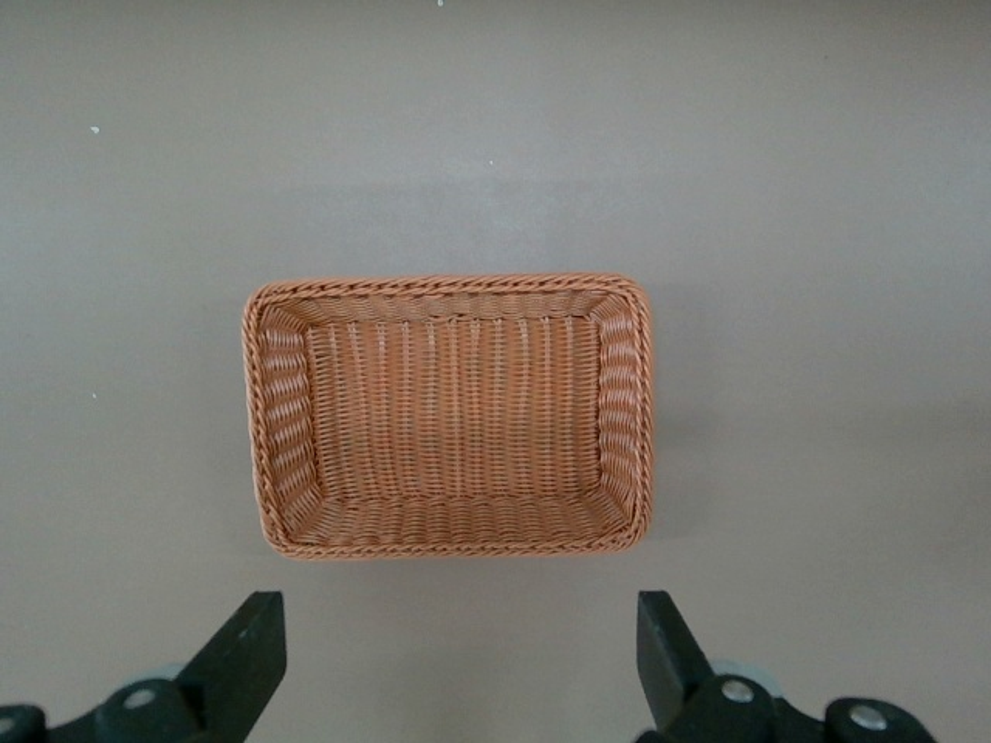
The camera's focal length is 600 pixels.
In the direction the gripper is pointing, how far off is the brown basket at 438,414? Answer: 39.8 centimetres.
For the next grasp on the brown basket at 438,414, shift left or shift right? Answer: I'm going with left.
